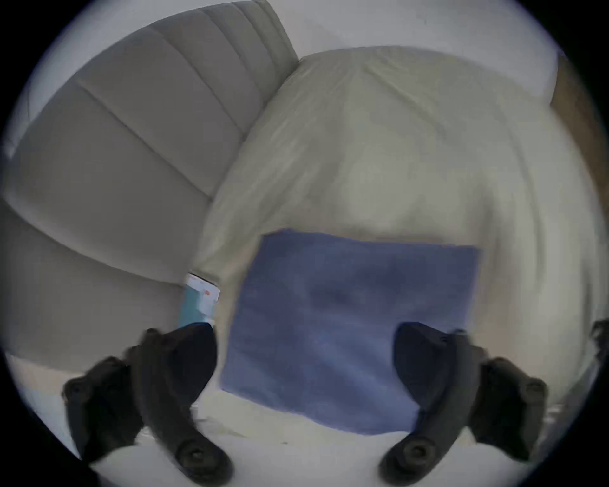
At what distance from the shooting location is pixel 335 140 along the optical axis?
0.820 feet

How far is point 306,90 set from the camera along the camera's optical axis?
1.140ft

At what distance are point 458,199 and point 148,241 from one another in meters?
0.412

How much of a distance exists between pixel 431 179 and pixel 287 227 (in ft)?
0.648

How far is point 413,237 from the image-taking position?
17.2 centimetres

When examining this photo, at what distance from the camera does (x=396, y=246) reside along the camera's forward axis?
0.168m

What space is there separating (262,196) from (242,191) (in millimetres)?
46

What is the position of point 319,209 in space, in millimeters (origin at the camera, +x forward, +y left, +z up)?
(217, -18, 43)

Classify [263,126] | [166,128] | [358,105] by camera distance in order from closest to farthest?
1. [166,128]
2. [358,105]
3. [263,126]

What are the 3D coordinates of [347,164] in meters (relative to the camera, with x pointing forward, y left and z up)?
(0.228, -0.058, 0.110)

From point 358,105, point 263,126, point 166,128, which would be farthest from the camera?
point 263,126

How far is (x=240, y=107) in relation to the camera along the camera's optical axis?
304 mm

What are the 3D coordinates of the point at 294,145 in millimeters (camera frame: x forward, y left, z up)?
(273, 17, 165)

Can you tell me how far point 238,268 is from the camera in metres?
0.226

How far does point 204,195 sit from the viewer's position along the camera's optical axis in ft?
0.914

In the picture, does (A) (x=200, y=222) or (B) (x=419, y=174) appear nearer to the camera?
(B) (x=419, y=174)

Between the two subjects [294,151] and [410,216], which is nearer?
[410,216]

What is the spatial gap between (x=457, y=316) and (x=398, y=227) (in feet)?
0.383

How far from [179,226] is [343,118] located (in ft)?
1.083

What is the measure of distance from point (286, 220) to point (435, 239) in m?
0.179

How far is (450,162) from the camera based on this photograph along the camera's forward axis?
181 millimetres

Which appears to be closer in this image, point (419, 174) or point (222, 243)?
point (419, 174)

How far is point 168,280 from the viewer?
0.224 metres
